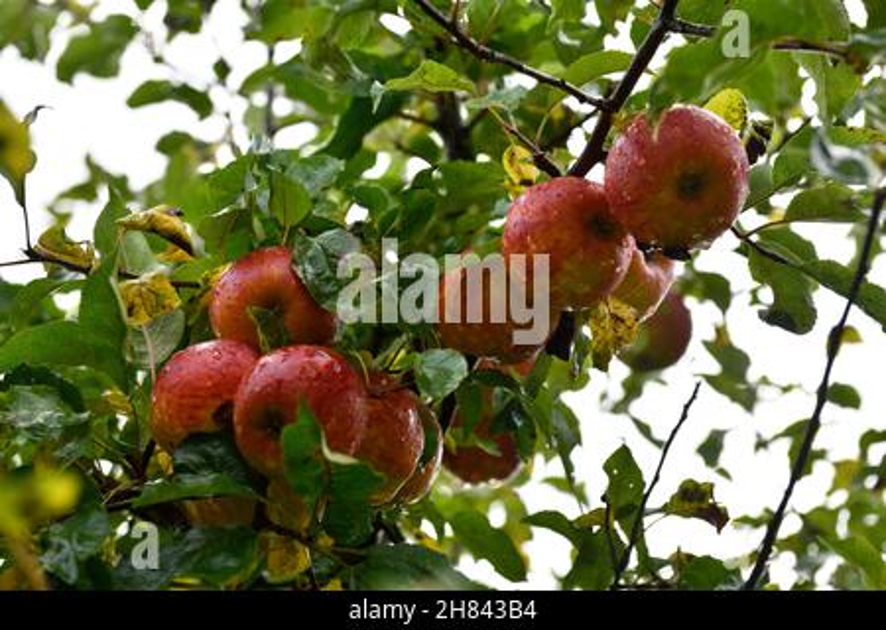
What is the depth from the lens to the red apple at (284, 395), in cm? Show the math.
Opposite edges: (232, 409), (366, 409)
Actual size parallel to the image plane ≈ 6.2 cm
Apparent size = 366 - 232 = 134 px
Focal length ≈ 2370 px
Depth = focal length * actual size / apparent size = 2370 * 6.2 / 134 = 109.7 cm
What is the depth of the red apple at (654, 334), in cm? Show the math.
Opposite edges: (689, 308), (634, 371)
Actual size parallel to the image plane ≈ 5.5 cm
Apparent size = sqrt((689 - 634)^2 + (371 - 308)^2) = 84 px
Depth = focal length * actual size / apparent size = 2370 * 5.5 / 84 = 155.2 cm
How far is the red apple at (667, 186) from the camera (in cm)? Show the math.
Opposite edges: (676, 104), (675, 250)
Actual size parallel to the image plane ≈ 7.0 cm
Apparent size = sqrt((676 - 675)^2 + (250 - 104)^2) = 146 px
Depth = focal length * actual size / apparent size = 2370 * 7.0 / 146 = 113.6 cm
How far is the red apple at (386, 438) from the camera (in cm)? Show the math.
Opposite edges: (398, 382), (377, 503)
Actual size parallel to the image plane ≈ 5.8 cm
Apparent size = sqrt((398 - 377)^2 + (503 - 382)^2) = 123 px
Depth = focal length * actual size / apparent size = 2370 * 5.8 / 123 = 111.8 cm
